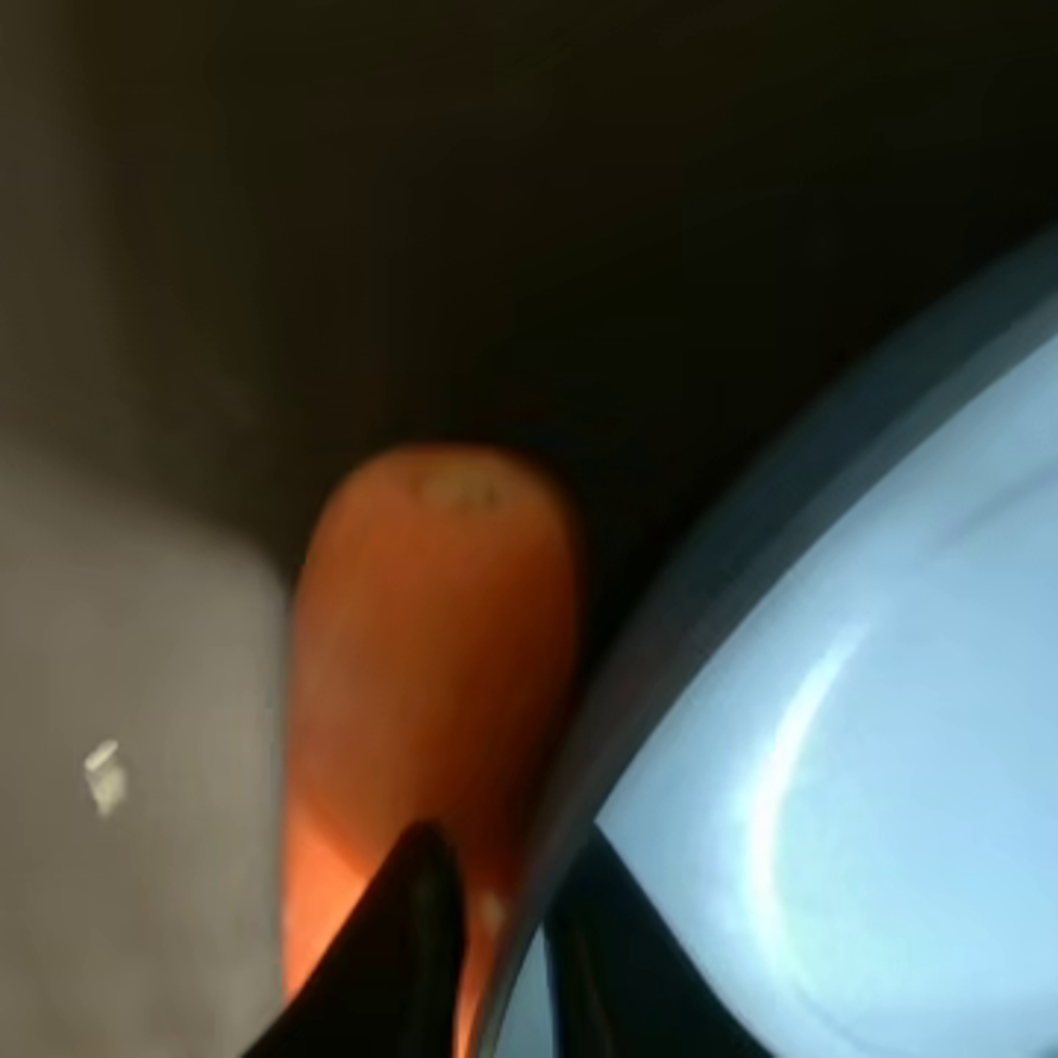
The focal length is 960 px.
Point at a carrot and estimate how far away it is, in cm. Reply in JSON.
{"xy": [439, 583], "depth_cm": 9.6}
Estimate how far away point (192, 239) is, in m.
0.10
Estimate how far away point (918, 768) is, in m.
0.12
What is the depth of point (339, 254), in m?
0.10
